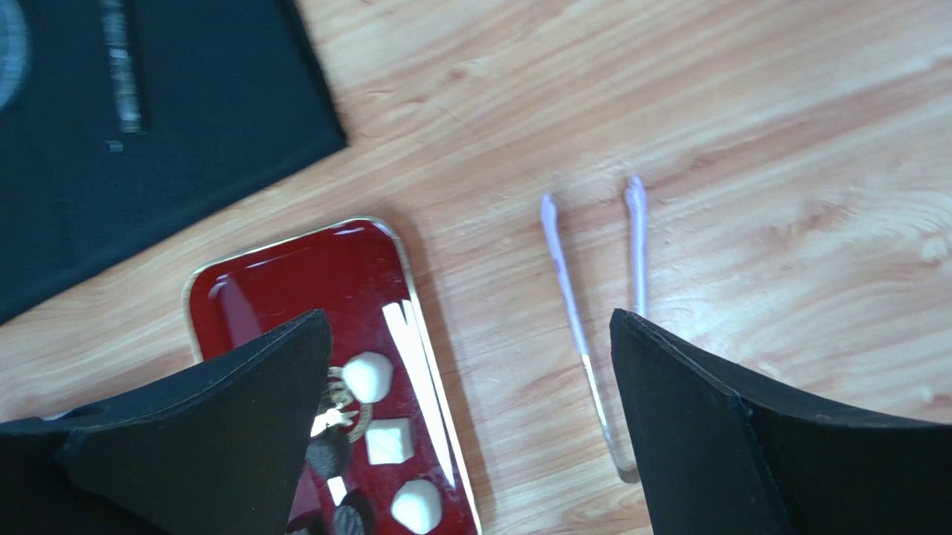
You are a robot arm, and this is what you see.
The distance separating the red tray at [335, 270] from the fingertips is 202 millimetres.
